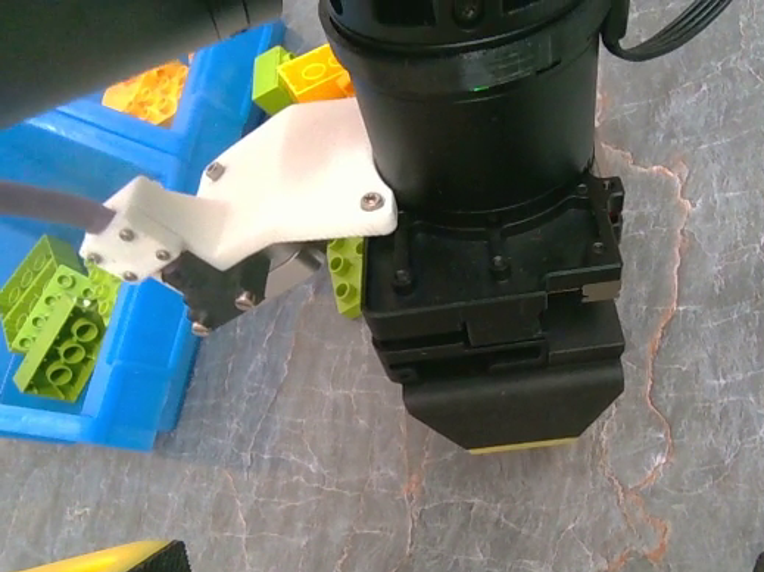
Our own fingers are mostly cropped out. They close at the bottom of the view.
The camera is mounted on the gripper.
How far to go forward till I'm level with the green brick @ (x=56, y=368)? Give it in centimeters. 24.8
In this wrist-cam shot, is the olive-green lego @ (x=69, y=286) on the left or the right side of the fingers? left
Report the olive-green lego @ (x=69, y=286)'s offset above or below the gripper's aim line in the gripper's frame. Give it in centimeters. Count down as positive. 5.0
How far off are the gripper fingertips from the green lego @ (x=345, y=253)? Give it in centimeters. 22.2
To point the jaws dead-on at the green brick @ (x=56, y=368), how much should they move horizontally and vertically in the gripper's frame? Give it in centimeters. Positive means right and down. [-26.1, 9.3]
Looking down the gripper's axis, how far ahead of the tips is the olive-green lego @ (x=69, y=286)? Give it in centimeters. 28.0
